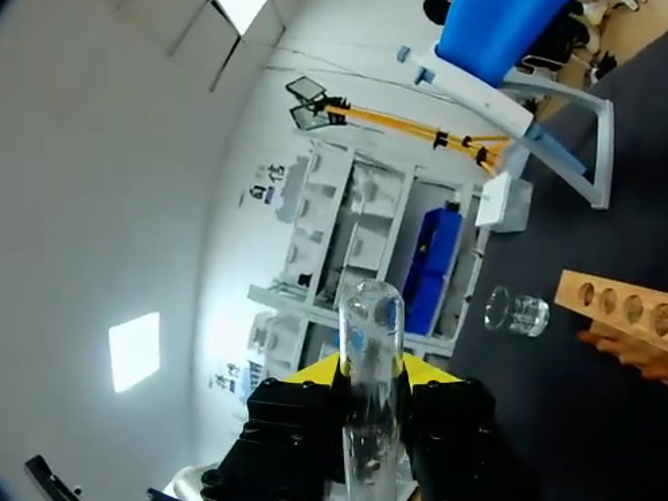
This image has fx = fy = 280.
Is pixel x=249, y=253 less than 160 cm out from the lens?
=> no
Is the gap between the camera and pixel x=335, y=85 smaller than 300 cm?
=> yes
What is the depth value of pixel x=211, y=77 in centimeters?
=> around 185 cm
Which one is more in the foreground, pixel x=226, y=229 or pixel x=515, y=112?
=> pixel x=515, y=112
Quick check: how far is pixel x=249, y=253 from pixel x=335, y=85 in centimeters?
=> around 173 cm
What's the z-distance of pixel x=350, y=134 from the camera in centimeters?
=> around 230 cm
